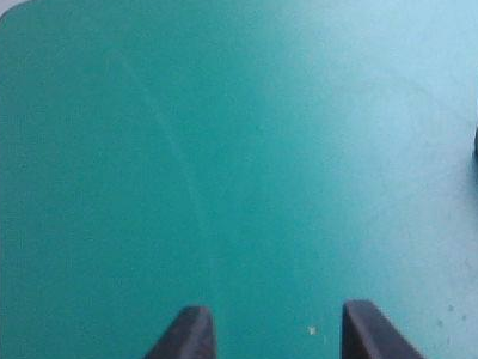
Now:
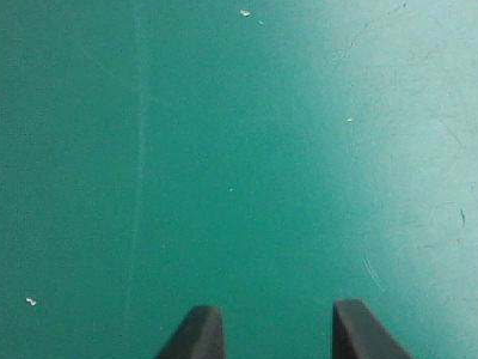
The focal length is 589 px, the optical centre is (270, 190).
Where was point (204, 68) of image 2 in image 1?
out of view
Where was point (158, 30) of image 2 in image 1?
[236, 335]
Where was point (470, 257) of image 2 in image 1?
out of view
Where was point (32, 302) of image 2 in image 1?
out of view
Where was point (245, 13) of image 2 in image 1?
[310, 328]
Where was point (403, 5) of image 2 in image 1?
[443, 339]
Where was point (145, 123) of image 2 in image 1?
out of view
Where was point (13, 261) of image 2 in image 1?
out of view
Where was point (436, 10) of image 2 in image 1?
[472, 347]
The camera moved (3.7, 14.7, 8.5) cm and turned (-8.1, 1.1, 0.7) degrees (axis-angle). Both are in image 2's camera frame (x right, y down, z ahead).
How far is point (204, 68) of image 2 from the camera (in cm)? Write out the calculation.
Match in image 1: out of view, so can't triangulate
Depth ~ 35.9 cm
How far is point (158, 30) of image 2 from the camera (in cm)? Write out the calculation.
Match in image 1: (236, 335)
Lens distortion: small
Corrected for the turn = (236, 335) rotated by (8.1, -1.1, -0.7) degrees = (227, 250)
Parallax in y = 250 - 30 = 220 px
Pixels from centre = 250 - 190 = 60 px
Depth = (focal length * move down - pixels from centre * move ahead) / parallax = (589 * 14.7 - 60 * 8.5) / 220 = (8658.3 - 510) / 220 = 8148.3 / 220 = 37.0 cm
